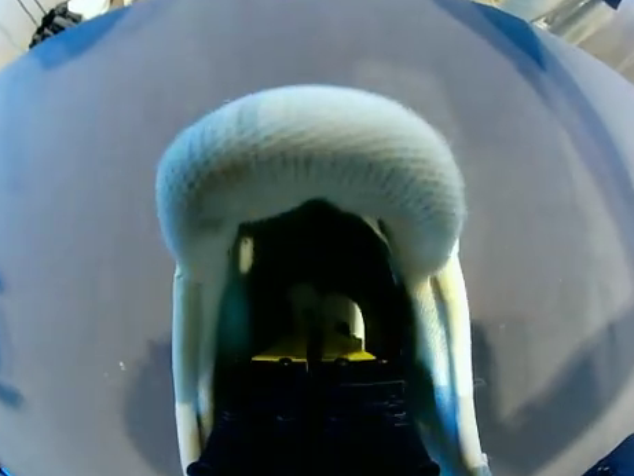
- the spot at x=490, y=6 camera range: 19.4 cm
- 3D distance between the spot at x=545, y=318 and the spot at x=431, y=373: 15.4 cm
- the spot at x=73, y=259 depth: 13.5 cm
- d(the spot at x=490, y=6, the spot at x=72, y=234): 42.6 cm
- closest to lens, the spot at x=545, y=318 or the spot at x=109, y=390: the spot at x=109, y=390
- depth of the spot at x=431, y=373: 6.2 cm
